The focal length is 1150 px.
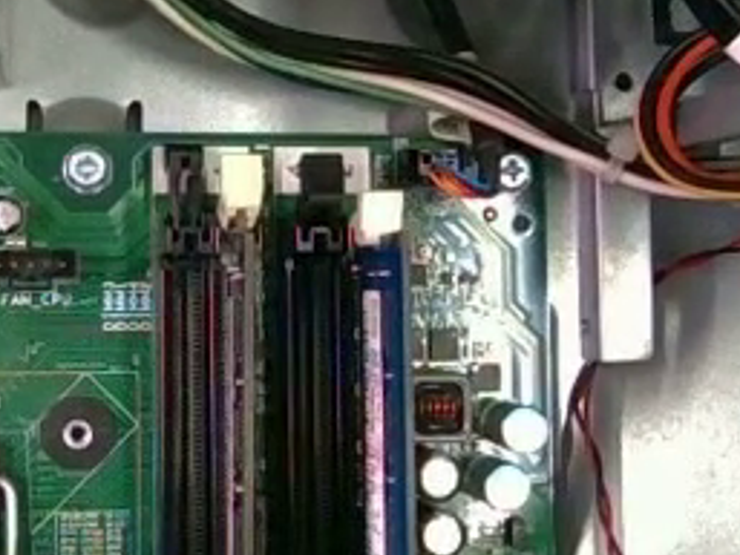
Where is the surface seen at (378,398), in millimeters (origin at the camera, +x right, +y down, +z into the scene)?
(1, 18, 180)

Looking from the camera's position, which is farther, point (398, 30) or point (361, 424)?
point (398, 30)

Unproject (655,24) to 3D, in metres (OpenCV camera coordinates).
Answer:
(0.051, -0.046, 0.215)

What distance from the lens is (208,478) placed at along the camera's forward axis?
18.3cm

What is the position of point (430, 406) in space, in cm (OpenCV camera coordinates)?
(0.9, 2.1, 19.3)

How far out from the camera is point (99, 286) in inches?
7.25

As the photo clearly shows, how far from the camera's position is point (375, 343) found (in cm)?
17.9

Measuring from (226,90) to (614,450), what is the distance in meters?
0.098

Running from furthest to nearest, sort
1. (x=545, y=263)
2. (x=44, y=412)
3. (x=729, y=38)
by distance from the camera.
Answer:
(x=545, y=263) > (x=44, y=412) > (x=729, y=38)

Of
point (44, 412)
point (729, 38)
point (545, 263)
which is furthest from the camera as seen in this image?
point (545, 263)

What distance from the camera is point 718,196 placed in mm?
191

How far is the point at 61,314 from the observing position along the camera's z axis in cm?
18.3

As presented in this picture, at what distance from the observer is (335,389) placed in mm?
182

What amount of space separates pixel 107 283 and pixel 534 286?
7.3 centimetres

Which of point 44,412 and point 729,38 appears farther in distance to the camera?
point 44,412

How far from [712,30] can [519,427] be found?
2.93 inches

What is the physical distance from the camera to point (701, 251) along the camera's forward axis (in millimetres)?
226

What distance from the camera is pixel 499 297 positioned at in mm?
202

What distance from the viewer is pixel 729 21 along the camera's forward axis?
146 millimetres

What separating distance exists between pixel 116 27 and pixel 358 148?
0.047 metres

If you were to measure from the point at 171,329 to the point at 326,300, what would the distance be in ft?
0.084

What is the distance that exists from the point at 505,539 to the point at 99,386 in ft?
0.232
